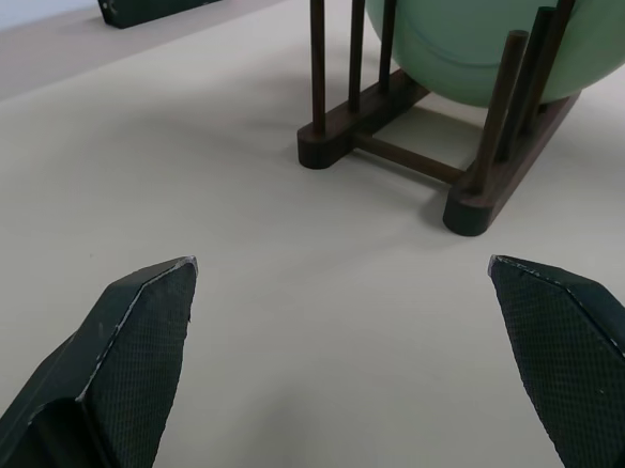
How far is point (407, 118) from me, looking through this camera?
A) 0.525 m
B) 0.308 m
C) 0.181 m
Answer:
B
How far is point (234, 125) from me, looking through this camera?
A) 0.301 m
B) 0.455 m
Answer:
A
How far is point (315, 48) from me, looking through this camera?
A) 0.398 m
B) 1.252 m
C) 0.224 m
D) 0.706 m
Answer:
C
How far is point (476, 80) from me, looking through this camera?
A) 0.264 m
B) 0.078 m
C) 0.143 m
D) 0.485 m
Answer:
A
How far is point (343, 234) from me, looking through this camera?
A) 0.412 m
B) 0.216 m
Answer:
B
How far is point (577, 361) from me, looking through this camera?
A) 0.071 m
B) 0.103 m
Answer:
A
